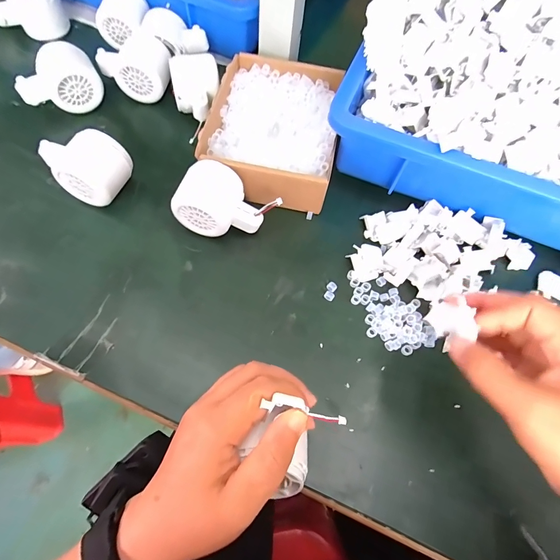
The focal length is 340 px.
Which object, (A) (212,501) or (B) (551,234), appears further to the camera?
(B) (551,234)

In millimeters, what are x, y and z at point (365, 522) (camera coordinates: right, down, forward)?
(63, 180, 256)

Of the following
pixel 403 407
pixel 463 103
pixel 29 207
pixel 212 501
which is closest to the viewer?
pixel 212 501

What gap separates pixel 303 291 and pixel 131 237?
0.612 ft

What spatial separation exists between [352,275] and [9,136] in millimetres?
424

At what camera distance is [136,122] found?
435mm

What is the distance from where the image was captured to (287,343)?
31.4 cm

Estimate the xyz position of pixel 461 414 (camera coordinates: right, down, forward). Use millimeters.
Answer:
(155, 115, 294)

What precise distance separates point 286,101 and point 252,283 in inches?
8.82

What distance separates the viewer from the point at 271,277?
34.3cm

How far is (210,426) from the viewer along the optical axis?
205 millimetres

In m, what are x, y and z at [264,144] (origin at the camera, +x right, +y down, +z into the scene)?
(-0.017, -0.148, 0.377)

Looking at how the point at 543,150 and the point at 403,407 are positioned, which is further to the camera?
the point at 543,150

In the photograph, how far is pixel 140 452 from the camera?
10.21 inches

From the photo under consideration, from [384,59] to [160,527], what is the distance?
41.9 cm

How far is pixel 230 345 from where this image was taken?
0.309 m

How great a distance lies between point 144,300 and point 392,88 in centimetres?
32.5

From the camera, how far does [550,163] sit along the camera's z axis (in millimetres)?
326

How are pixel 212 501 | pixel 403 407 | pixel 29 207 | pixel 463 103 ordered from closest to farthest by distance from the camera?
pixel 212 501 < pixel 403 407 < pixel 463 103 < pixel 29 207

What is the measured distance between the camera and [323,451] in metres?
0.277

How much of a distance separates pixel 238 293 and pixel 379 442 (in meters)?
0.178

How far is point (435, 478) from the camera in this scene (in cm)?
27.3

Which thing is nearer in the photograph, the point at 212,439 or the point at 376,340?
the point at 212,439
